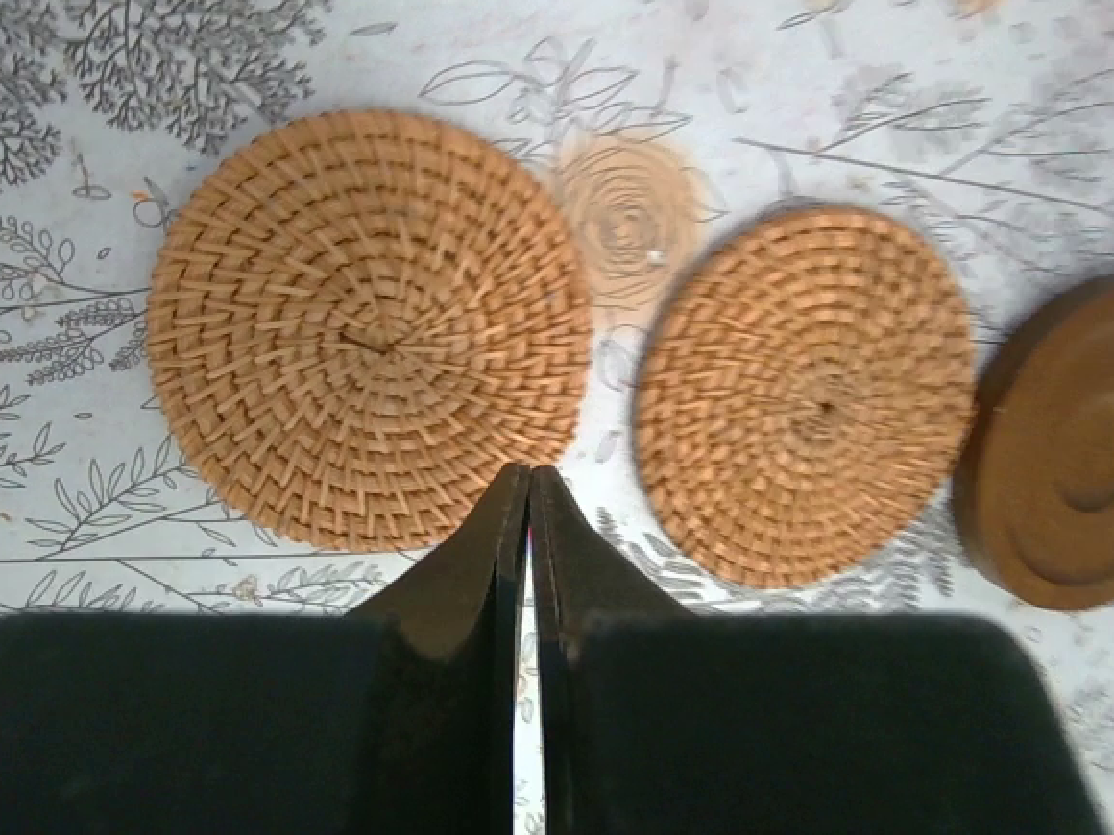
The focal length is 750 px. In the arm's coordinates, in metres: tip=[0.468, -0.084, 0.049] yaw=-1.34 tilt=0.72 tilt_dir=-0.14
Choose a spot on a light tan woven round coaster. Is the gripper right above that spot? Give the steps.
Light tan woven round coaster: pixel (371, 298)
Where the gripper would land: (489, 437)
Offset right in the picture ≈ -0.026 m
Offset up in the picture ≈ 0.034 m
Picture right, in the arm's axes = (cos(yaw), sin(yaw)) = (cos(-1.34), sin(-1.34)) = (0.229, -0.973)
Picture up, in the arm's axes = (-sin(yaw), cos(yaw)) = (0.973, 0.229)
Move = offset right × picture right + offset up × picture up = -0.026 × (0.229, -0.973) + 0.034 × (0.973, 0.229) = (0.027, 0.033) m
Target = tip + move = (0.468, -0.084) + (0.027, 0.033) = (0.495, -0.051) m
Length of the move = √(0.027² + 0.033²) = 0.043 m
Lined up (within 0.02 m)? 0.043 ≥ 0.02, so no
